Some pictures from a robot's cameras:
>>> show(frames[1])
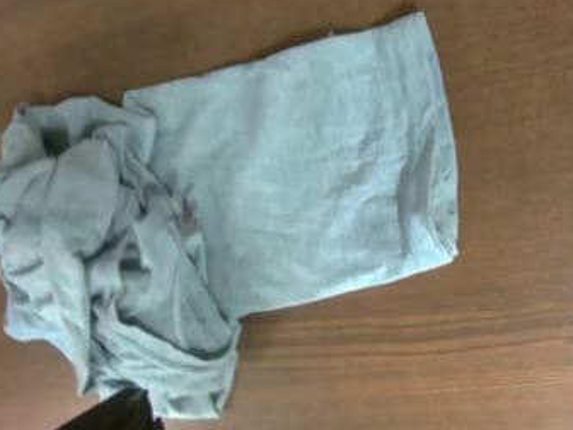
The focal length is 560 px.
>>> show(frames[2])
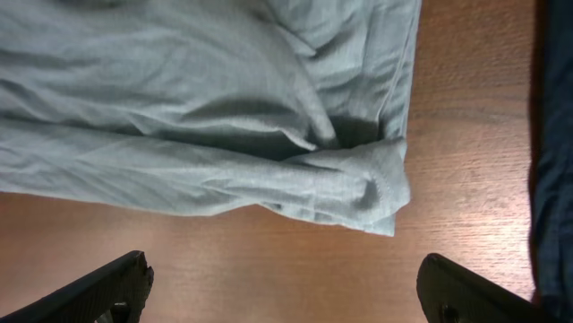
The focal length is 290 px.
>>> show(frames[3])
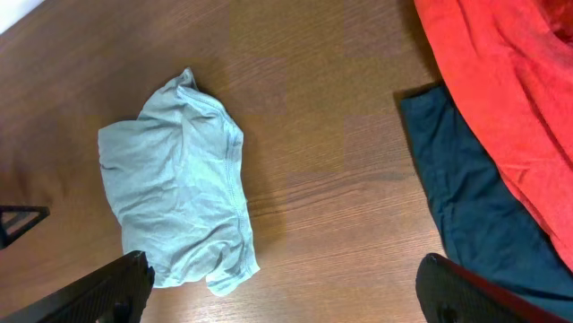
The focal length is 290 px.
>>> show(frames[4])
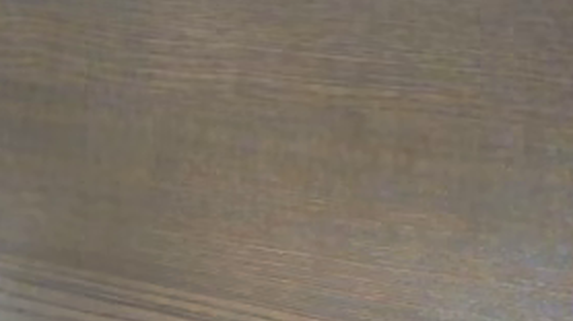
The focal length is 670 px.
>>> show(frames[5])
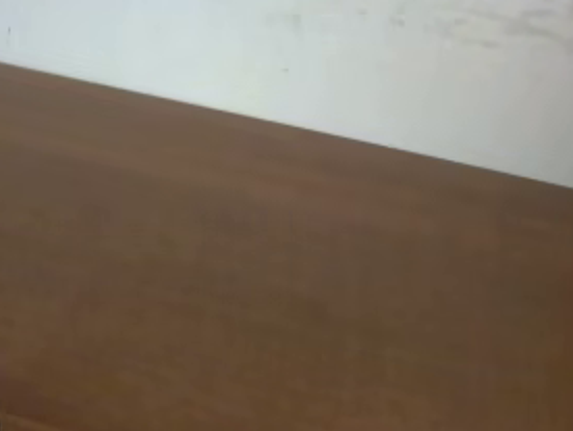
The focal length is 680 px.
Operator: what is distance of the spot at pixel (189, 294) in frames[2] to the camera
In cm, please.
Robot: 30.9 centimetres.
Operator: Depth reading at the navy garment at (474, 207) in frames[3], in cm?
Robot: The camera is 30.2 centimetres from the navy garment at (474, 207) in frames[3].
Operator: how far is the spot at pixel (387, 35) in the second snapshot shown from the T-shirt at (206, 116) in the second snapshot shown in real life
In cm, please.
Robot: 14.1 centimetres or so.
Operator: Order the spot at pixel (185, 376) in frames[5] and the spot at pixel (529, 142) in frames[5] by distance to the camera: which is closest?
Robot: Looks like the spot at pixel (185, 376) in frames[5].
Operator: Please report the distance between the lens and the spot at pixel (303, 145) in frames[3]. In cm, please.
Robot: Around 35.8 centimetres.
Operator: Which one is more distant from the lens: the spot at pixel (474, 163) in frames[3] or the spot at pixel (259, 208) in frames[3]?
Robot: The spot at pixel (259, 208) in frames[3], it's more distant.
